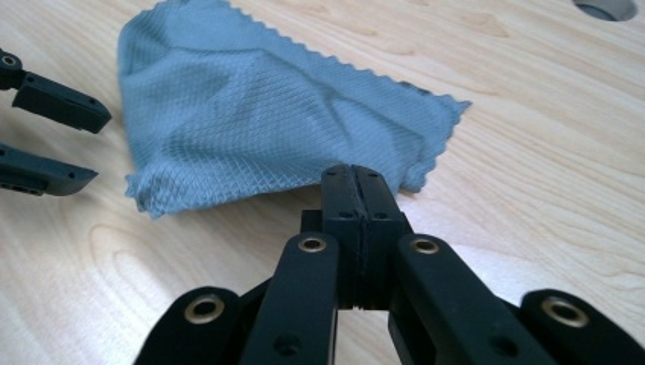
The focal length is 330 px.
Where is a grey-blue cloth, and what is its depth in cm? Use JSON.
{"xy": [216, 148], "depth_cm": 14.9}
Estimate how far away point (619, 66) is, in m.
0.233
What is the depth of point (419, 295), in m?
0.062
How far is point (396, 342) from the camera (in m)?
0.076
